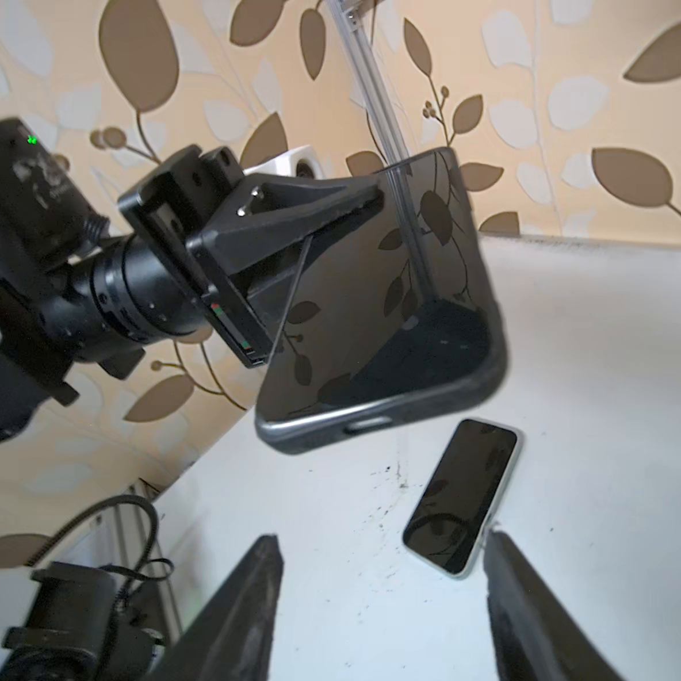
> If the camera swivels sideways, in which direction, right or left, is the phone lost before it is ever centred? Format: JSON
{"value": "left"}
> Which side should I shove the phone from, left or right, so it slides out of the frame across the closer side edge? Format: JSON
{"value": "left"}
